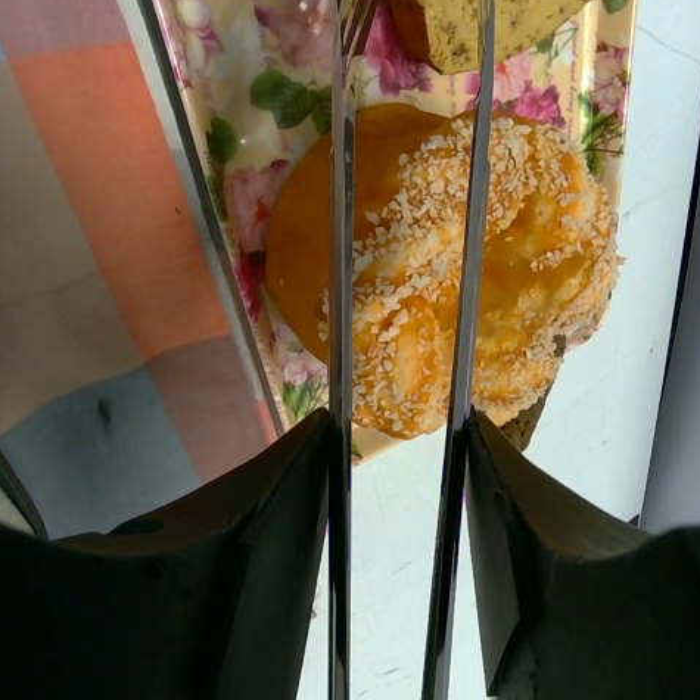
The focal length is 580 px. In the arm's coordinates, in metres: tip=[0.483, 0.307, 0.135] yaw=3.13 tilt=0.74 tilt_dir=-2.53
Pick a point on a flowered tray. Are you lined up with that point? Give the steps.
Flowered tray: pixel (251, 52)
Where the gripper would land if it went straight down: (252, 299)
Offset right in the picture: about 0.014 m
Offset up in the picture: about 0.084 m
Picture right, in the arm's axes = (cos(yaw), sin(yaw)) = (cos(3.13), sin(3.13)) = (-1.000, 0.012)
Picture up, in the arm's axes = (-sin(yaw), cos(yaw)) = (-0.012, -1.000)
Move = offset right * picture right + offset up * picture up = 0.014 * (-1.000, 0.012) + 0.084 * (-0.012, -1.000) = (-0.015, -0.084) m
Target = tip + move = (0.483, 0.307) + (-0.015, -0.084) = (0.468, 0.223) m
Length of the move = sqrt((-0.015)^2 + (-0.084)^2) = 0.085 m
Lined up (within 0.02 m)? 0.085 >= 0.02, so no
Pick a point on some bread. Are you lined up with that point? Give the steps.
Bread: pixel (548, 271)
Where the gripper would land if it went straight down: (252, 299)
Offset right in the picture: about 0.090 m
Offset up in the picture: about 0.012 m
Picture right, in the arm's axes = (cos(yaw), sin(yaw)) = (cos(3.13), sin(3.13)) = (-1.000, 0.012)
Picture up, in the arm's axes = (-sin(yaw), cos(yaw)) = (-0.012, -1.000)
Move = offset right * picture right + offset up * picture up = 0.090 * (-1.000, 0.012) + 0.012 * (-0.012, -1.000) = (-0.090, -0.011) m
Target = tip + move = (0.483, 0.307) + (-0.090, -0.011) = (0.393, 0.296) m
Length of the move = sqrt((-0.090)^2 + (-0.011)^2) = 0.091 m
Lined up (within 0.02 m)? 0.091 >= 0.02, so no
